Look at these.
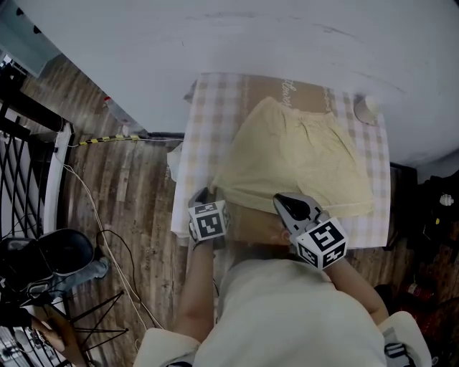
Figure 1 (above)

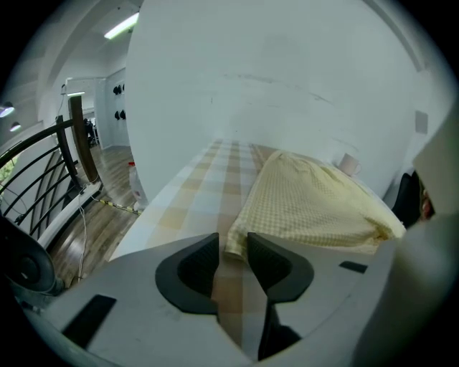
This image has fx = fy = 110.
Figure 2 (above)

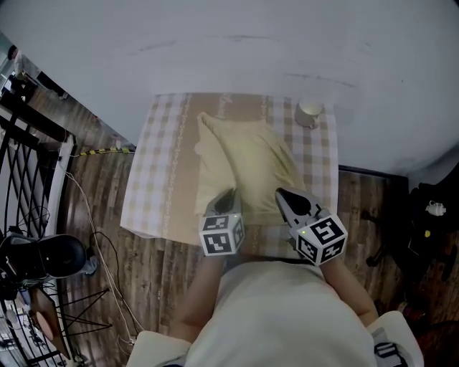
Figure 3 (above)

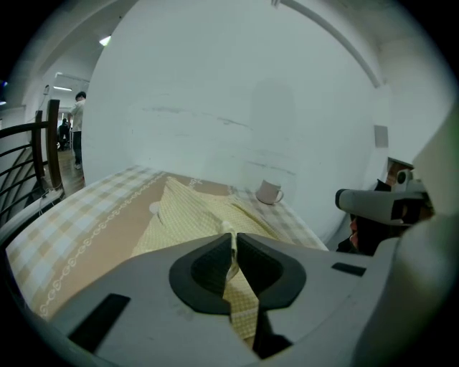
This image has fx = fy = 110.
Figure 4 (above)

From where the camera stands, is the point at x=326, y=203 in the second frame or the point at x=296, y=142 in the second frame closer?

The point at x=326, y=203 in the second frame is closest.

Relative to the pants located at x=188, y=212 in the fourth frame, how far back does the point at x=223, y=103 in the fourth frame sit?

150 mm farther.

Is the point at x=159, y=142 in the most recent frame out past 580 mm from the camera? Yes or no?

no

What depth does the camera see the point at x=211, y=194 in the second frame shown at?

It's about 166 mm away.

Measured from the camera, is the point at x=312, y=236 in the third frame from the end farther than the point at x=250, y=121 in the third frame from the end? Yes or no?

no

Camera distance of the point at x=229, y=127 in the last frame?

Around 434 mm.

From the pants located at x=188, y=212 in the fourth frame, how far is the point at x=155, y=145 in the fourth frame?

The distance is about 387 mm.

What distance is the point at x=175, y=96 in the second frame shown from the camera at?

Close to 376 mm.

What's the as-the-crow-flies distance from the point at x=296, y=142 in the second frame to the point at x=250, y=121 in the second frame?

I get 234 mm.

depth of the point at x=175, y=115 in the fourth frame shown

Estimated at 391 mm.

